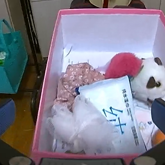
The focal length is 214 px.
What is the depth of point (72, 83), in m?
0.322
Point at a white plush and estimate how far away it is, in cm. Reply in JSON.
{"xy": [153, 80], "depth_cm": 31.0}
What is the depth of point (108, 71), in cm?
33.3
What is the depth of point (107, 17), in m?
0.406
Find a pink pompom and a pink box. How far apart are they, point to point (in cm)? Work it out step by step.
Pink pompom: at (121, 64), depth ≈ 32.2 cm
Pink box: at (47, 80), depth ≈ 27.6 cm
Gap in the image plane ≈ 10.7 cm
Depth gap = 32.2 − 27.6 = 4.6 cm
Total distance = √(gap in the image plane² + depth gap²) = √(10.7² + 4.6²) = 11.6 cm
